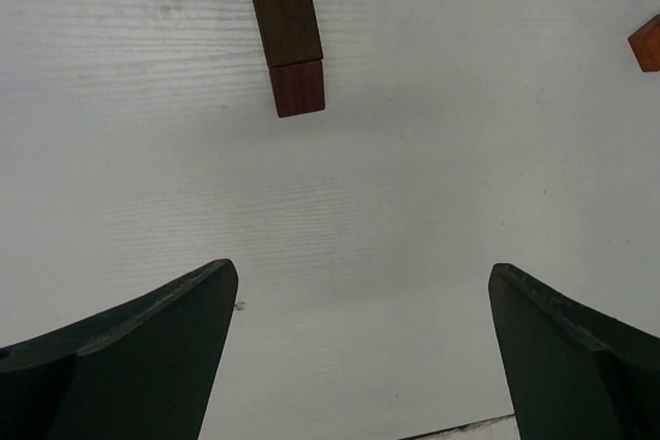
> Which direction word would guide someone correctly about where the reddish-brown block at 658,41 is relative to the dark brown block at 297,83, right or left?
[A] right
[B] left
A
> If you packed items into a bag while scanning the picture left to right, would the dark brown block at 297,83 go in after the reddish-brown block at 658,41?
[A] no
[B] yes
A
